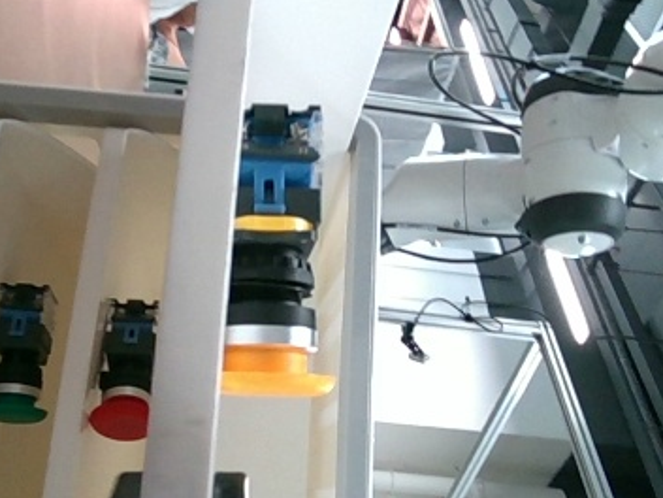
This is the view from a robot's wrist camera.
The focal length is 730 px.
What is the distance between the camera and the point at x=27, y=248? 42.3 cm.
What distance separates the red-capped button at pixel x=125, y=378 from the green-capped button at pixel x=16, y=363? 6.5 cm.
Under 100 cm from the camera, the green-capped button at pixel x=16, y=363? Yes.
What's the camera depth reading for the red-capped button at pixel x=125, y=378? 39.4 cm.
